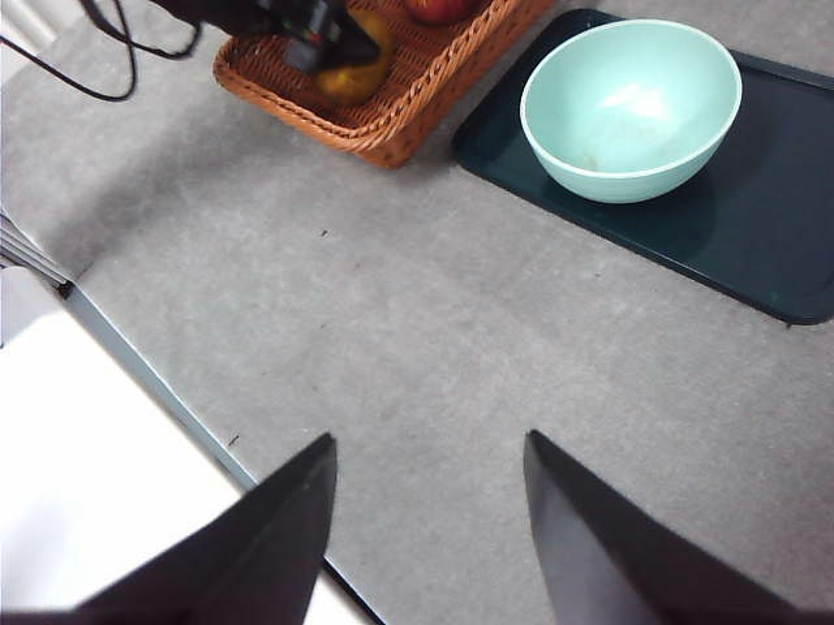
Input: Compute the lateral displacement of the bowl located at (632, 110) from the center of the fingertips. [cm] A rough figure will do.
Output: Right: 14 cm.
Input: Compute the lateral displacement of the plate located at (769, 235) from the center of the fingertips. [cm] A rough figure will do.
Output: Right: 19 cm.
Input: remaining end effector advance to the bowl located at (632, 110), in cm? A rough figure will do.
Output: About 31 cm.
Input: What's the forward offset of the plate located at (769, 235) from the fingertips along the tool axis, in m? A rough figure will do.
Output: About 0.23 m.
